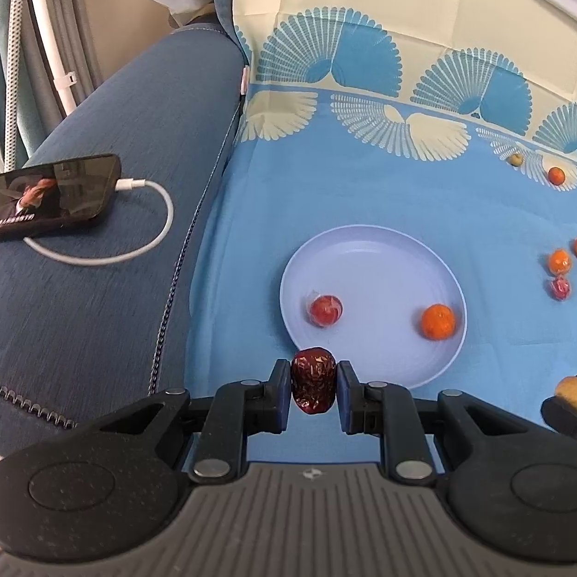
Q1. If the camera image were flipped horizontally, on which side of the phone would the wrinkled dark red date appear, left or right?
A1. left

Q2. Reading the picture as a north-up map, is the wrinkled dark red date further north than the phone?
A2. no

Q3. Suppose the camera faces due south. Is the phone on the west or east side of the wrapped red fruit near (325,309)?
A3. east

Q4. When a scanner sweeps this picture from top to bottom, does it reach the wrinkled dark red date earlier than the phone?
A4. no

